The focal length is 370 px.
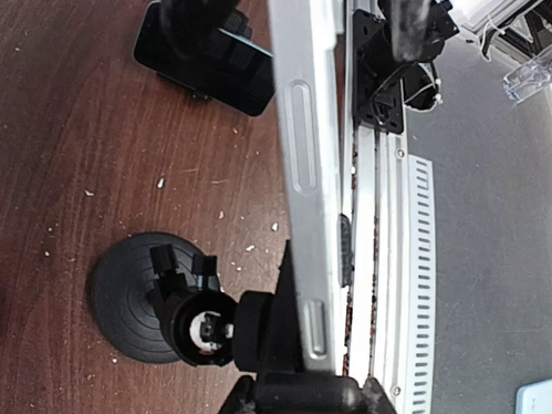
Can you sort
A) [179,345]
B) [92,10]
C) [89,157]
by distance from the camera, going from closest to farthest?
[179,345], [89,157], [92,10]

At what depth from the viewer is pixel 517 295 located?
17.37 inches

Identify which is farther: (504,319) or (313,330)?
(504,319)

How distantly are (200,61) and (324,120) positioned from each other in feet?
0.987

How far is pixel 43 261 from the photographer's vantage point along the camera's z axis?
28.4cm

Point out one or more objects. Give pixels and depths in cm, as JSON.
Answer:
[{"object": "phone", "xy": [239, 74], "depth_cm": 33.3}]

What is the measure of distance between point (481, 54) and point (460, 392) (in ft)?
1.855

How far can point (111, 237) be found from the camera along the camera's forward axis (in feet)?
1.017

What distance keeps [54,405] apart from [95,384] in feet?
0.147

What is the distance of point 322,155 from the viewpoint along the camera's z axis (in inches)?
2.51

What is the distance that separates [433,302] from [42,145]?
1.464 ft

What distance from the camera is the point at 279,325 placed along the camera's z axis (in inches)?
3.65

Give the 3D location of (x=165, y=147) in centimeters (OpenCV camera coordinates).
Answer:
(-10.8, -5.7, 34.8)

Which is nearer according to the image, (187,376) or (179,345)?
(179,345)

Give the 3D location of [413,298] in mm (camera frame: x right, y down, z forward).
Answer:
(152, 102, 386)

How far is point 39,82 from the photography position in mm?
320

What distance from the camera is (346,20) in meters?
0.477

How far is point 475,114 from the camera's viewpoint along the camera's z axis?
510mm
